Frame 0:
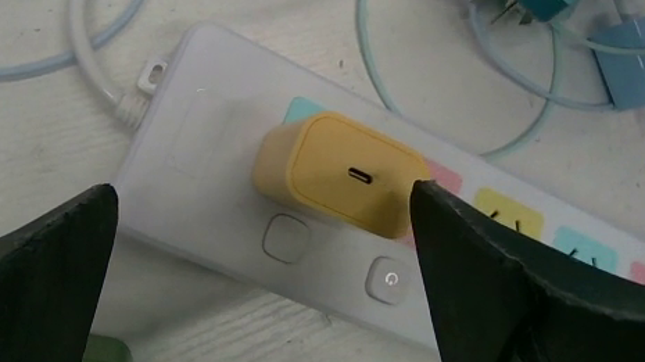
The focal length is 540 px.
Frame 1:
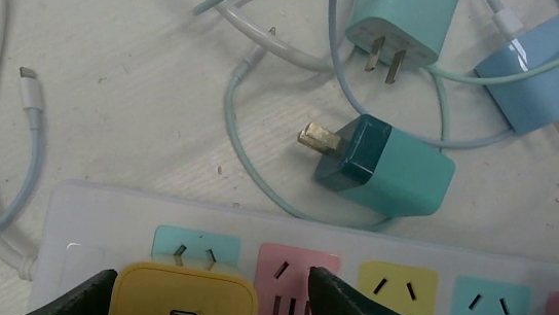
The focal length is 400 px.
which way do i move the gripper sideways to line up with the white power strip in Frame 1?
left

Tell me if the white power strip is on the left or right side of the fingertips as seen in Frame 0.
left

